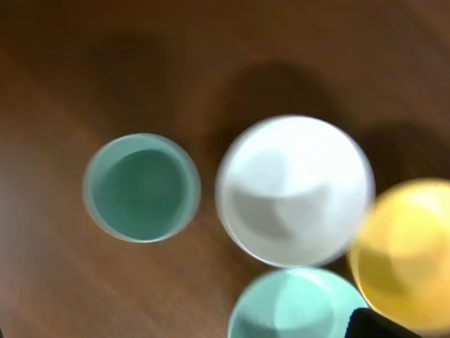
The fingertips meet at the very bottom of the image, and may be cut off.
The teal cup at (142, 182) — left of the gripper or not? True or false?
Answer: True
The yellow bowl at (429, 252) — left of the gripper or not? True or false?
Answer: False
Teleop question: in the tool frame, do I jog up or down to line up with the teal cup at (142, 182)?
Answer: Down
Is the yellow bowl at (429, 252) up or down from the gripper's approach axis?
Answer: Down
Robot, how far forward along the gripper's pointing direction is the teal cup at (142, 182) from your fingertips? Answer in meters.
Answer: 0.238 meters
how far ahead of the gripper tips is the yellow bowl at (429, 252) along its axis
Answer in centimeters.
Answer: 20.3 centimeters
